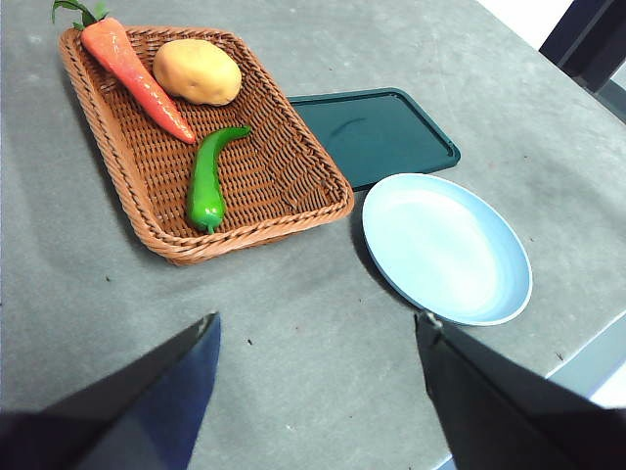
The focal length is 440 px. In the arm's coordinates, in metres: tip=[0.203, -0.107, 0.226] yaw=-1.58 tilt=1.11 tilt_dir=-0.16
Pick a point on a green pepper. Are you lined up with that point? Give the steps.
Green pepper: pixel (206, 180)
Going straight down, the gripper lands: below the picture
Offset right in the picture ≈ -0.056 m
Offset up in the picture ≈ 0.229 m
Picture right, in the arm's axes = (cos(yaw), sin(yaw)) = (cos(-1.58), sin(-1.58)) = (-0.009, -1.000)
Picture up, in the arm's axes = (-sin(yaw), cos(yaw)) = (1.000, -0.009)
Move = offset right × picture right + offset up × picture up = -0.056 × (-0.009, -1.000) + 0.229 × (1.000, -0.009) = (0.230, 0.054) m
Target = tip + move = (0.203, -0.107) + (0.230, 0.054) = (0.433, -0.053) m
Distance to move = √(0.230² + 0.054²) = 0.236 m
Lined up (within 0.02 m)? 0.236 ≥ 0.02, so no
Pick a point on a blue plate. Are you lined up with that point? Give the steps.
Blue plate: pixel (447, 246)
Going straight down, the gripper lands: below the picture
Offset right in the picture ≈ 0.213 m
Offset up in the picture ≈ 0.257 m
Picture right, in the arm's axes = (cos(yaw), sin(yaw)) = (cos(-1.58), sin(-1.58)) = (-0.009, -1.000)
Picture up, in the arm's axes = (-sin(yaw), cos(yaw)) = (1.000, -0.009)
Move = offset right × picture right + offset up × picture up = 0.213 × (-0.009, -1.000) + 0.257 × (1.000, -0.009) = (0.255, -0.215) m
Target = tip + move = (0.203, -0.107) + (0.255, -0.215) = (0.458, -0.322) m
Distance to move = √(0.255² + (-0.215)²) = 0.334 m
Lined up (within 0.02 m)? 0.334 ≥ 0.02, so no
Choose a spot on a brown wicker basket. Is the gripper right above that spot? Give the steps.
Brown wicker basket: pixel (235, 181)
Going straight down, the gripper lands: below the picture
Offset right in the picture ≈ -0.031 m
Offset up in the picture ≈ 0.267 m
Picture right, in the arm's axes = (cos(yaw), sin(yaw)) = (cos(-1.58), sin(-1.58)) = (-0.009, -1.000)
Picture up, in the arm's axes = (-sin(yaw), cos(yaw)) = (1.000, -0.009)
Move = offset right × picture right + offset up × picture up = -0.031 × (-0.009, -1.000) + 0.267 × (1.000, -0.009) = (0.267, 0.029) m
Target = tip + move = (0.203, -0.107) + (0.267, 0.029) = (0.470, -0.078) m
Distance to move = √(0.267² + 0.029²) = 0.269 m
Lined up (within 0.02 m)? 0.269 ≥ 0.02, so no
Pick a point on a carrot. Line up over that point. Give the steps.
Carrot: pixel (133, 77)
Going straight down, the gripper lands: below the picture
Offset right in the picture ≈ -0.142 m
Offset up in the picture ≈ 0.325 m
Picture right, in the arm's axes = (cos(yaw), sin(yaw)) = (cos(-1.58), sin(-1.58)) = (-0.009, -1.000)
Picture up, in the arm's axes = (-sin(yaw), cos(yaw)) = (1.000, -0.009)
Move = offset right × picture right + offset up × picture up = -0.142 × (-0.009, -1.000) + 0.325 × (1.000, -0.009) = (0.326, 0.139) m
Target = tip + move = (0.203, -0.107) + (0.326, 0.139) = (0.529, 0.032) m
Distance to move = √(0.326² + 0.139²) = 0.354 m
Lined up before the move (within 0.02 m)? 0.354 ≥ 0.02, so no
